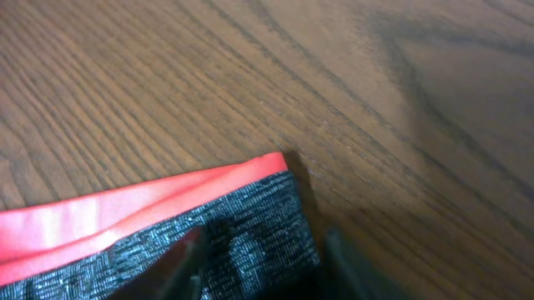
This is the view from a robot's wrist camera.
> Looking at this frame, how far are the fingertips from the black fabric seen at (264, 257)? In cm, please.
0.6 cm
